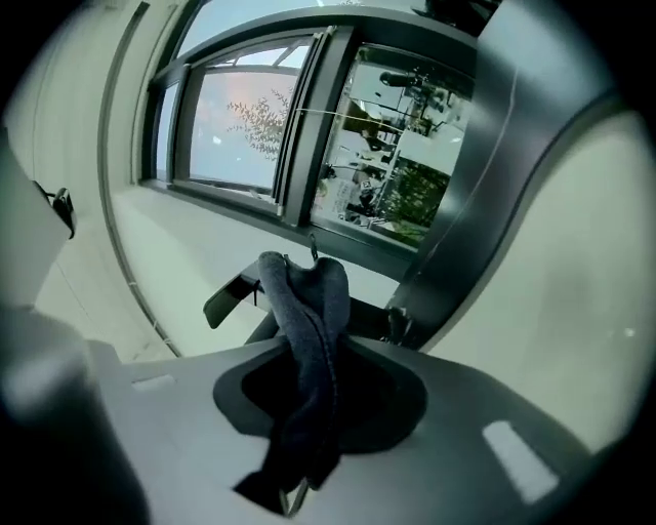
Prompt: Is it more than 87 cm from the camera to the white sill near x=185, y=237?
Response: No

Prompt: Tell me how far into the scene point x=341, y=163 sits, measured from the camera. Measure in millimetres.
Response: 512 mm

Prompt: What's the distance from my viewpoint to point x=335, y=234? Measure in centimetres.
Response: 59.1 cm

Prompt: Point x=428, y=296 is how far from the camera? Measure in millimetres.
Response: 113 mm

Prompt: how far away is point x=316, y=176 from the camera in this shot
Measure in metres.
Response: 0.501 m

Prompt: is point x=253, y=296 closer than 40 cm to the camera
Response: Yes

